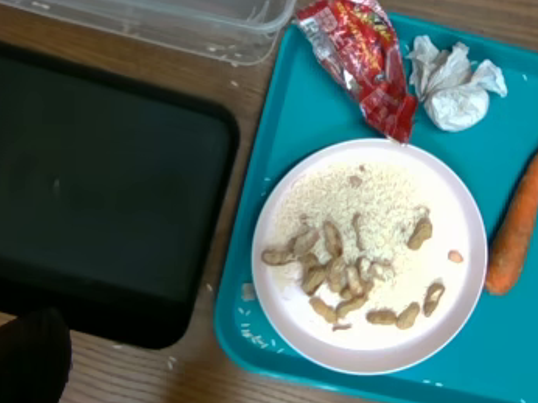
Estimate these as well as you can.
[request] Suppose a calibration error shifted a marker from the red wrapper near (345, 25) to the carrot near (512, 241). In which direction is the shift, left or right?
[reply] right
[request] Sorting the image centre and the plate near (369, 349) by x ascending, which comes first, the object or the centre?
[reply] the centre
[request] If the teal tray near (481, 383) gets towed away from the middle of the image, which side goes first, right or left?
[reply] right
